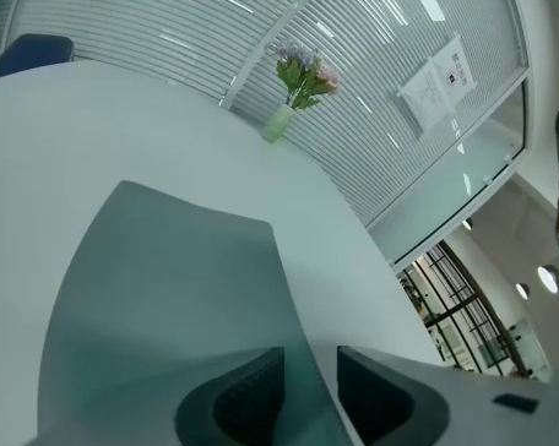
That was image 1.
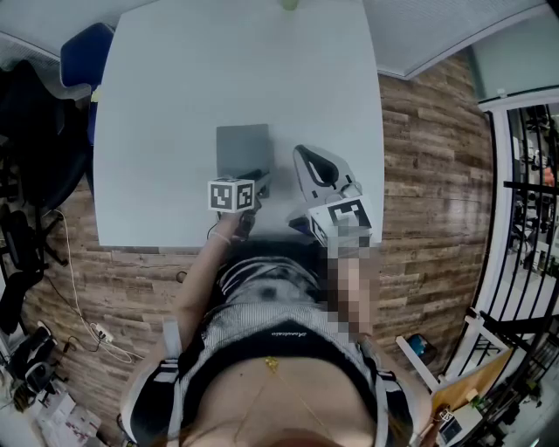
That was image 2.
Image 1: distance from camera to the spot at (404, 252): 170.0 centimeters.
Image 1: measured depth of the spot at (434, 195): 120.7 centimeters.
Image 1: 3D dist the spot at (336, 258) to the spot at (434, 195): 153.3 centimeters.
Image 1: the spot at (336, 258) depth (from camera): 26.4 centimeters.
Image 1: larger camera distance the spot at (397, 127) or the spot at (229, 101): The spot at (397, 127).
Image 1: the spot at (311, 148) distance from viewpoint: 82.7 centimeters.
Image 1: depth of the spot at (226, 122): 50.0 centimeters.
